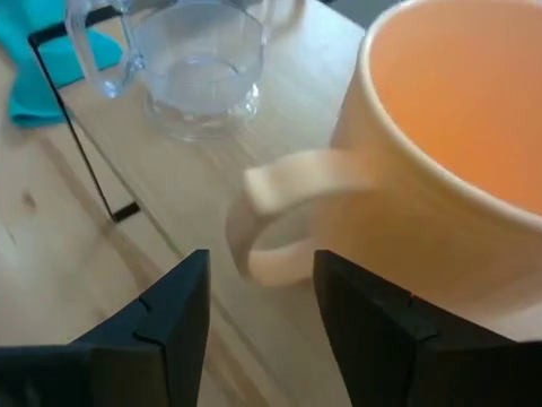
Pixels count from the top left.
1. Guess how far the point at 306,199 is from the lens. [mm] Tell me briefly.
Approximately 86mm.
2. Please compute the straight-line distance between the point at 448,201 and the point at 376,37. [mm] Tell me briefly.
Roughly 48mm.
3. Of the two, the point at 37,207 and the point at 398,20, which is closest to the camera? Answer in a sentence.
That would be the point at 398,20.
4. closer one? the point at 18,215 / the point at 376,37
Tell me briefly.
Should be the point at 376,37.
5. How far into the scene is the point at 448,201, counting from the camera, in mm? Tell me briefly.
78mm.
